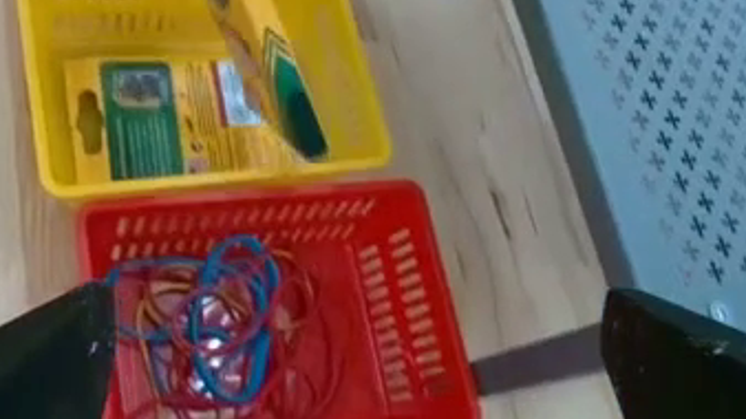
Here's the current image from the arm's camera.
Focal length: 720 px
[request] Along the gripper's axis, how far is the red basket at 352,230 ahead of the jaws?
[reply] 225 millimetres
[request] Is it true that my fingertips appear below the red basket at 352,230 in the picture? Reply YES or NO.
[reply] YES
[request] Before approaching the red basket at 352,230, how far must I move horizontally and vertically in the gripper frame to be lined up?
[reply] right 16 millimetres; down 84 millimetres
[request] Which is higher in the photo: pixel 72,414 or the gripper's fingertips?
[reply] the gripper's fingertips
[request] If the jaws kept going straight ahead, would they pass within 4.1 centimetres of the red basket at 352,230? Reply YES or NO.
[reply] NO
